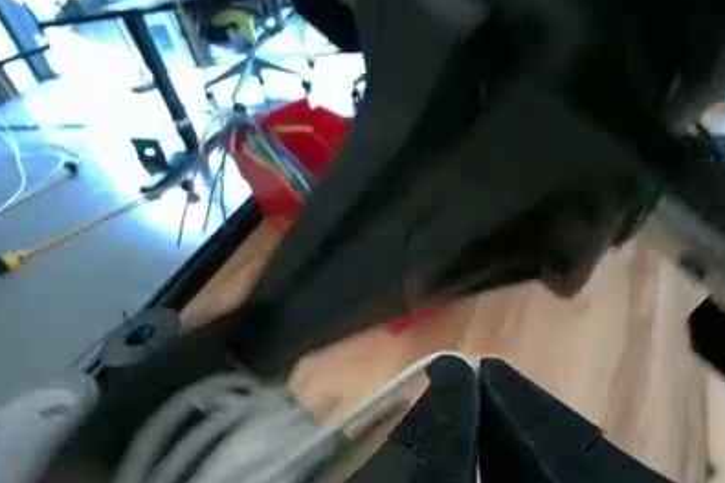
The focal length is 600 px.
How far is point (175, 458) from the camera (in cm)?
10.8
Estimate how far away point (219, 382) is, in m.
0.115
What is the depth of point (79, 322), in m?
2.092
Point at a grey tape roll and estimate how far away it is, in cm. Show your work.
Pixel: (151, 329)
Edge pixels: (102, 363), (176, 313)
Size in pixels = √((176 − 102)² + (363 − 313)²) = 89 px
Actual size ≈ 6.9 cm
Distance from the camera = focal length × actual size / size in pixels = 600 × 6.9 / 89 = 46.5 cm
